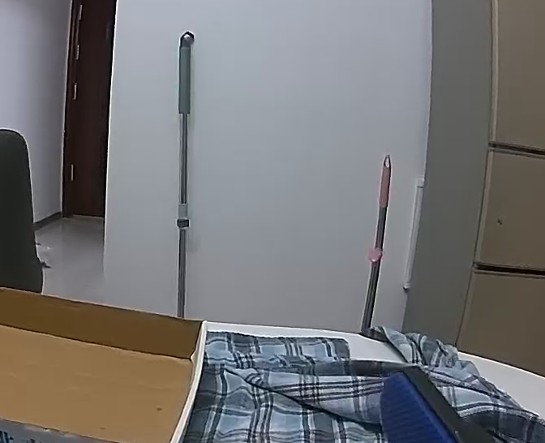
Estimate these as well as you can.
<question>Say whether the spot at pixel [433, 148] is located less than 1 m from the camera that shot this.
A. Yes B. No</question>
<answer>B</answer>
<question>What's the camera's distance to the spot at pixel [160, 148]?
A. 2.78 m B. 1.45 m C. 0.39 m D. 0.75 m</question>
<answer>B</answer>
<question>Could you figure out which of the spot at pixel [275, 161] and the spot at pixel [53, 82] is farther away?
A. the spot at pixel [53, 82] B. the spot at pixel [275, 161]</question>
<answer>A</answer>
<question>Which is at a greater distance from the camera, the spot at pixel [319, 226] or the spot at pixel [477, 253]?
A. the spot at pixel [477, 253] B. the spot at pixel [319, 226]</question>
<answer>B</answer>
